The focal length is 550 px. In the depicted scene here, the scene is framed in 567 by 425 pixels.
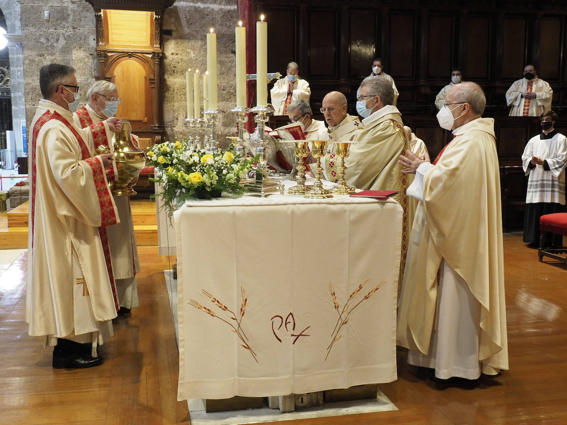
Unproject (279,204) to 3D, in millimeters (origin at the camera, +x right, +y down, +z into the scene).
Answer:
(-16, -36, 2561)

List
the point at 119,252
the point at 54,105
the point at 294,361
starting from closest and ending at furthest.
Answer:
the point at 294,361, the point at 54,105, the point at 119,252

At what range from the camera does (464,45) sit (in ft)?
34.0

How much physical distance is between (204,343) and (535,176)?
6291 mm

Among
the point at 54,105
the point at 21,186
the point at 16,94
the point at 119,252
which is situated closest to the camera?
the point at 54,105

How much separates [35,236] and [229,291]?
134 cm

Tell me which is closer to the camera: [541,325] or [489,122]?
[489,122]

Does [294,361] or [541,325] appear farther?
[541,325]

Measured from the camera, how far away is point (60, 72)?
320cm

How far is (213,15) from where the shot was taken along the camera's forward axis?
1023cm

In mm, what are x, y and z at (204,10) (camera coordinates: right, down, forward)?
(-1453, -3738, 10172)

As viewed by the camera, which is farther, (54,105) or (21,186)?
(21,186)

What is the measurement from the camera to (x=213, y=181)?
2635mm

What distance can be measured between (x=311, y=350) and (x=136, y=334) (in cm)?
174

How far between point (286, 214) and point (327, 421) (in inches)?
40.5

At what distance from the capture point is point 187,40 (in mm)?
10164

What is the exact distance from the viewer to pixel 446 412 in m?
2.78

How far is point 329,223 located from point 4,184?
11.2 metres

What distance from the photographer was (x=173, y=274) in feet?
18.2

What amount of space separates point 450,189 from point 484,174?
205 mm

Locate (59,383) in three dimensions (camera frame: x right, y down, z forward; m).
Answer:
(-1.27, 0.97, 3.12)

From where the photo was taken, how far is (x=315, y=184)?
2.78m

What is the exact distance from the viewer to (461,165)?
292 centimetres
